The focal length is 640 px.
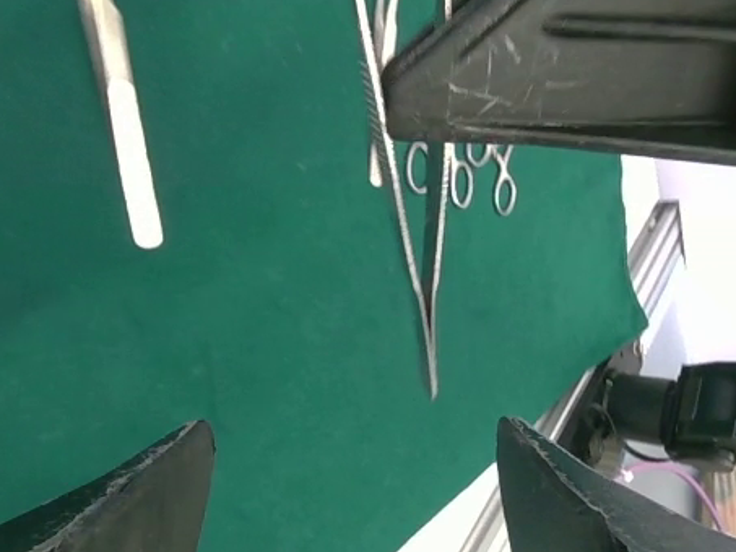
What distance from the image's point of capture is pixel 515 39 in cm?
12.8

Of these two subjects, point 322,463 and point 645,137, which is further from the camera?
point 322,463

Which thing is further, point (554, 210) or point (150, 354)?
point (554, 210)

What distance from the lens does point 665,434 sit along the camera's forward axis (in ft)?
1.724

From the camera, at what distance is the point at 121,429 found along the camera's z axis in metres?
0.235

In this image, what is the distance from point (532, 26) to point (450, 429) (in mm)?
315

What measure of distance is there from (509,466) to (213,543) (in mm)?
182

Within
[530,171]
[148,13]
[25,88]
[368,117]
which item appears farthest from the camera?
[530,171]

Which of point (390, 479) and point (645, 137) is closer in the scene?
point (645, 137)

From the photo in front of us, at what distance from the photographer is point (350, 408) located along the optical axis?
0.330 meters

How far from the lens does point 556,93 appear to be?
13.3cm

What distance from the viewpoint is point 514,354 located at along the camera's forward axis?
1.519 feet

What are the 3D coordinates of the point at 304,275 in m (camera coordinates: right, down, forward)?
(-0.030, 0.000, 0.303)

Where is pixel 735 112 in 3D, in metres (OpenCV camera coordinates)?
(0.078, -0.035, 0.134)

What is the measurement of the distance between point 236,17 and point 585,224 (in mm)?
375

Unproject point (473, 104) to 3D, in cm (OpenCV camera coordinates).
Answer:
(2.2, -3.5, 13.4)

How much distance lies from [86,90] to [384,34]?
167 millimetres

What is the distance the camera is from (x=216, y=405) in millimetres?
267

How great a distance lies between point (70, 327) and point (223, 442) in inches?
3.28

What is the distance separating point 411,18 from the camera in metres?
0.358

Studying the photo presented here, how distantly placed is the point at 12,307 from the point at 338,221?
0.509 ft

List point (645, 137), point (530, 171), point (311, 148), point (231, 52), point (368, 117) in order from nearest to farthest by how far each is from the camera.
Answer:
point (645, 137)
point (231, 52)
point (311, 148)
point (368, 117)
point (530, 171)

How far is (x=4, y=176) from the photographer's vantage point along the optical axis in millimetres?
205
